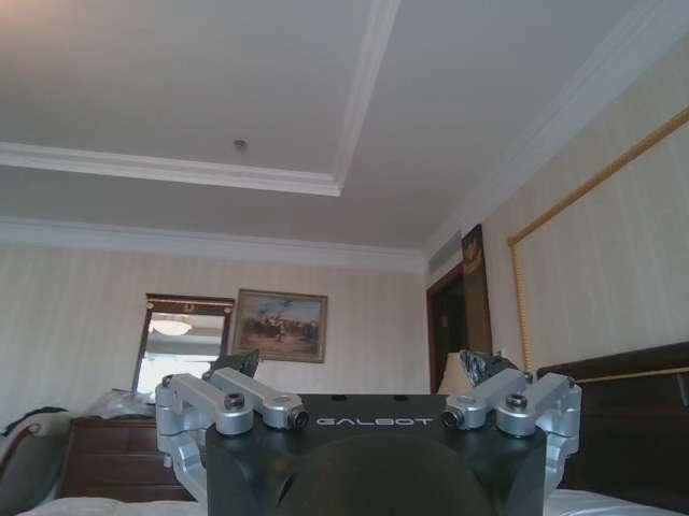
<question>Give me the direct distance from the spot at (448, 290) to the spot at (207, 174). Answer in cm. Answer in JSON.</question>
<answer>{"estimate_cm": 222}</answer>
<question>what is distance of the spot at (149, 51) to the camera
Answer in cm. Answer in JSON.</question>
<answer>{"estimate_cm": 210}</answer>
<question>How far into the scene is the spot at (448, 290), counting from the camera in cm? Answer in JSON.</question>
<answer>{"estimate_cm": 373}</answer>
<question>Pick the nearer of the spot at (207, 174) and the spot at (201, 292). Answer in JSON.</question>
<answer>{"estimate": "spot at (207, 174)"}</answer>
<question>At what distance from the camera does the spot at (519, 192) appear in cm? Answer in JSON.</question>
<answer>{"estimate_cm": 256}</answer>
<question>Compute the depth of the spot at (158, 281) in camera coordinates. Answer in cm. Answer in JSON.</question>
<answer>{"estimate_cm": 376}</answer>
